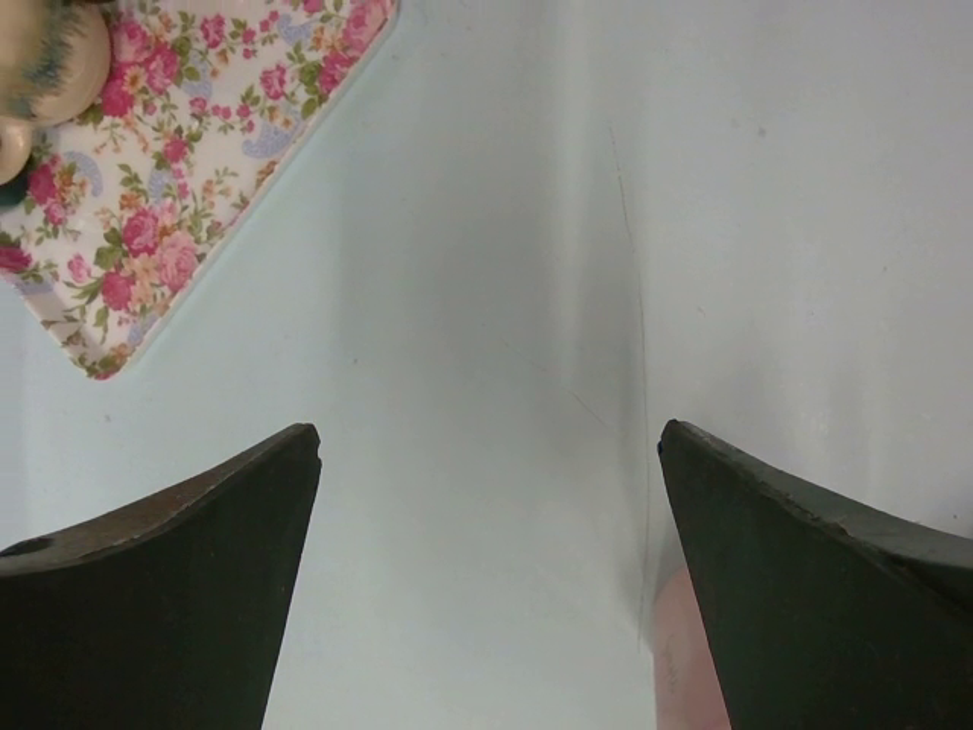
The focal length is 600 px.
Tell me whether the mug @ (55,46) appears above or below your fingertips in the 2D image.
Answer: The mug @ (55,46) appears above the fingertips in the 2D image.
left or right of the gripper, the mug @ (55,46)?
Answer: Left for the mug @ (55,46).
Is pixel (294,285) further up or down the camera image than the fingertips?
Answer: In the camera image, pixel (294,285) appears further up.
